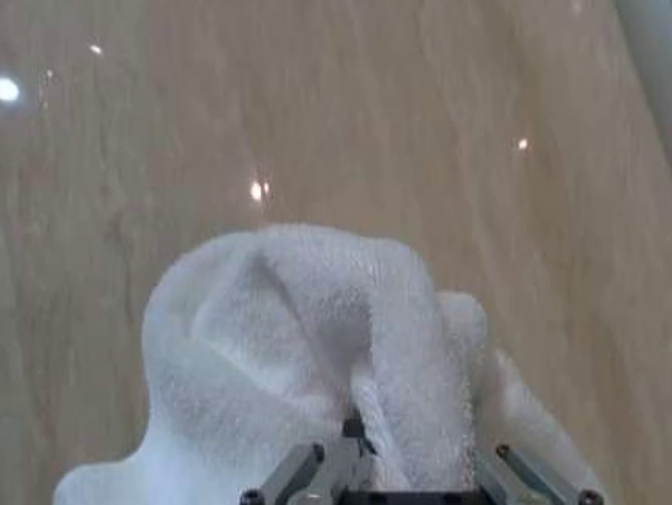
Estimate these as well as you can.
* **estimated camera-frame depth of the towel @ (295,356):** 0.196 metres.
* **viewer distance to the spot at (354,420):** 0.187 metres.
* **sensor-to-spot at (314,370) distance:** 0.195 metres.
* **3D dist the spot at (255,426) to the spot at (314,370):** 0.027 metres.
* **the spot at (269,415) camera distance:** 0.190 metres.
